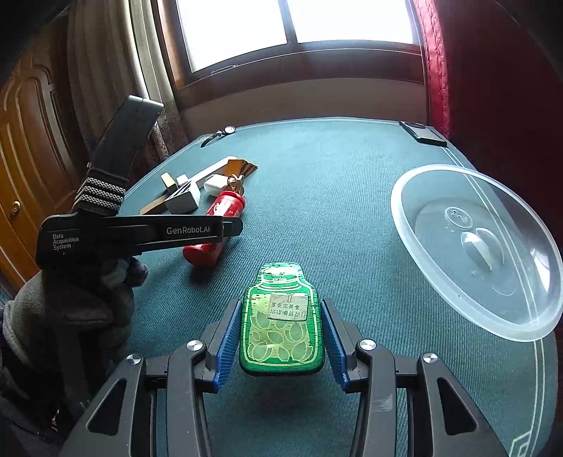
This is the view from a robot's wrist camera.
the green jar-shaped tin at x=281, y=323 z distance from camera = 10 centimeters.
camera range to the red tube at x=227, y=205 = 22 centimeters.
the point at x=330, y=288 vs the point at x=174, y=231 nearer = The point at x=174, y=231.
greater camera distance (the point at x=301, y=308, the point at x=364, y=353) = The point at x=301, y=308.
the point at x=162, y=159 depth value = 83 centimeters.
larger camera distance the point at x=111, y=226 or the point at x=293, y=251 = The point at x=293, y=251.
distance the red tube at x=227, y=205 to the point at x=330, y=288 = 14 centimeters.
